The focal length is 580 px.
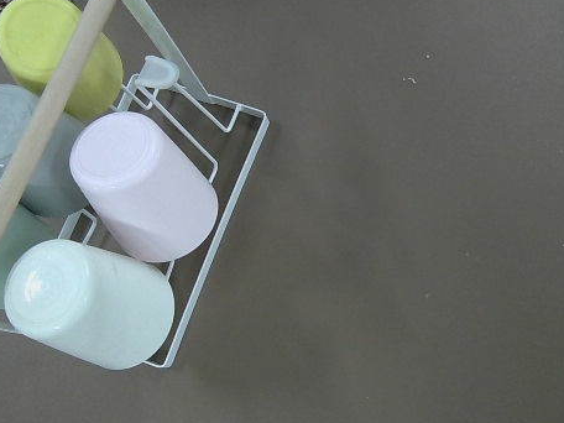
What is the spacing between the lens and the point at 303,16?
0.534m

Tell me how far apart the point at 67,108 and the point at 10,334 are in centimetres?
20.9

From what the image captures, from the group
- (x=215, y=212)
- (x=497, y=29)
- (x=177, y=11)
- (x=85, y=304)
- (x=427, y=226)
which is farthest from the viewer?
(x=177, y=11)

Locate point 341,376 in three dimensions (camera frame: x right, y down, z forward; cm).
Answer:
(4.6, 12.8, 43.8)

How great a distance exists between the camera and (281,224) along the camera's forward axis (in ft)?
1.580

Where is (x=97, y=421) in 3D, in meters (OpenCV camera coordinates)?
(-0.147, 0.168, 0.462)

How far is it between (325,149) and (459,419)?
242mm

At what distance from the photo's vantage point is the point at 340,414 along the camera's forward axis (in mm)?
430

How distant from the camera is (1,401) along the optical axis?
0.481 meters

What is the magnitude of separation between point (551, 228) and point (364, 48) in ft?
0.728

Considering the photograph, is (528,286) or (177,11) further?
(177,11)

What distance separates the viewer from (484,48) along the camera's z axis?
1.623 feet

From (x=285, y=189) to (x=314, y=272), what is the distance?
3.00 inches

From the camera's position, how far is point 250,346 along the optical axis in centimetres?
45.7

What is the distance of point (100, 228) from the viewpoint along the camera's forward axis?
0.506 m

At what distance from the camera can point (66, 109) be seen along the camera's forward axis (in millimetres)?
416

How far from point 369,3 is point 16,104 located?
12.39 inches

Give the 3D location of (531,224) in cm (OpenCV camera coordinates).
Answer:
(19.7, 1.0, 44.5)

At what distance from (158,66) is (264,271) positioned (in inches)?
7.46

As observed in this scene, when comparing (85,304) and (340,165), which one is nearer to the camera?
(85,304)

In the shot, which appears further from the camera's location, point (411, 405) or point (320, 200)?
point (320, 200)

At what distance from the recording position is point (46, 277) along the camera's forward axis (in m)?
0.323

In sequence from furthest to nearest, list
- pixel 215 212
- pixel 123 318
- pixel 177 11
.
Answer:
pixel 177 11 → pixel 215 212 → pixel 123 318
